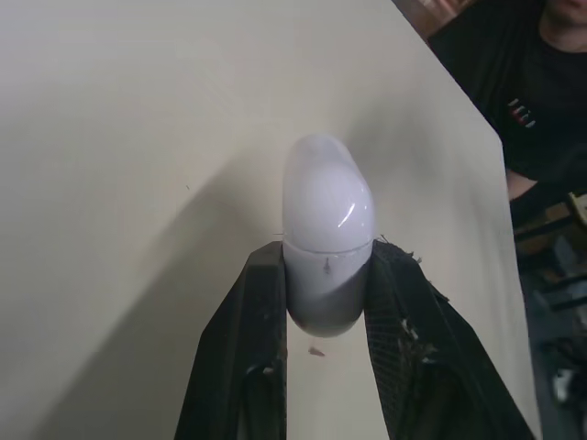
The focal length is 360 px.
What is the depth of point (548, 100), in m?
0.84
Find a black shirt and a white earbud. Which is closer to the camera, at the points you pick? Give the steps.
Black shirt: at (526, 86), depth: about 85.3 cm
White earbud: at (328, 215), depth: about 7.2 cm
Depths: 7.2 < 85.3
Closer to the camera: white earbud
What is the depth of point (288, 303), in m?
0.08
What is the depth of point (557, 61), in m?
0.81
